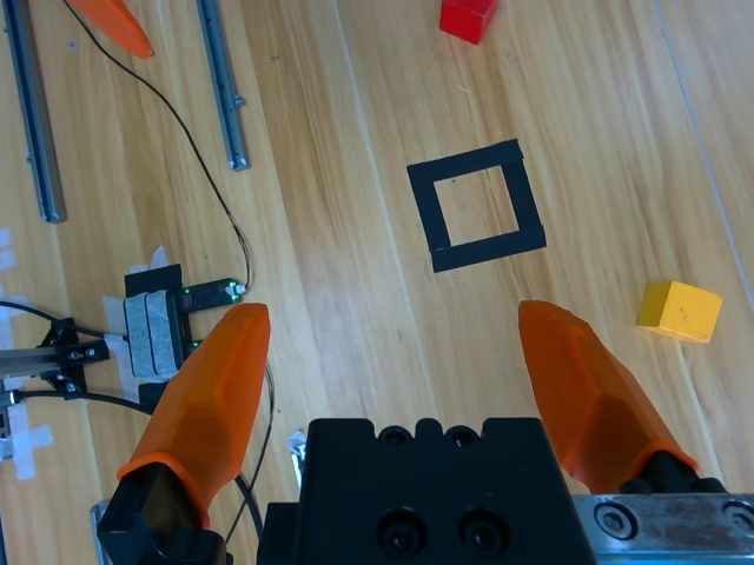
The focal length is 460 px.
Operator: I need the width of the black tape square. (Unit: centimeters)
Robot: about 10 cm
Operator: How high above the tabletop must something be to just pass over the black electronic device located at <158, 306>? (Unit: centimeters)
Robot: about 2 cm
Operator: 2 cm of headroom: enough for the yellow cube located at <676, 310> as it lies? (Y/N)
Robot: N
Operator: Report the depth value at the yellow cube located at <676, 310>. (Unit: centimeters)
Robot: about 36 cm
